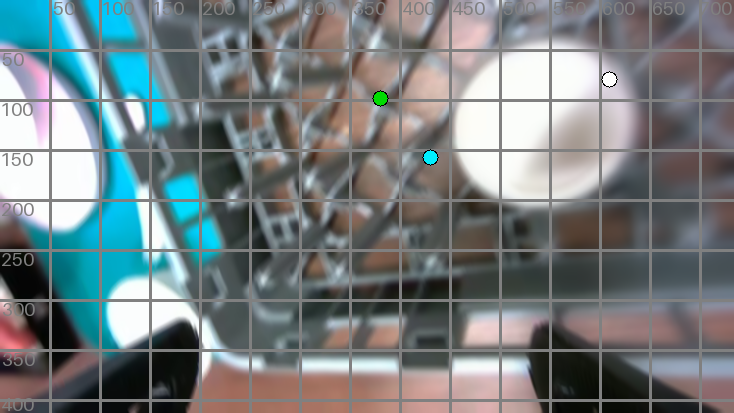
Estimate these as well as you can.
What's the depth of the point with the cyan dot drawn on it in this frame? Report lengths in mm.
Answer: 242 mm
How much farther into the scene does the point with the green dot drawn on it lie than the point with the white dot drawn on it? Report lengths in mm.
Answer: 109 mm
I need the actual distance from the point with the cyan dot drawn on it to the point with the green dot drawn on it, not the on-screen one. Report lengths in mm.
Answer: 50 mm
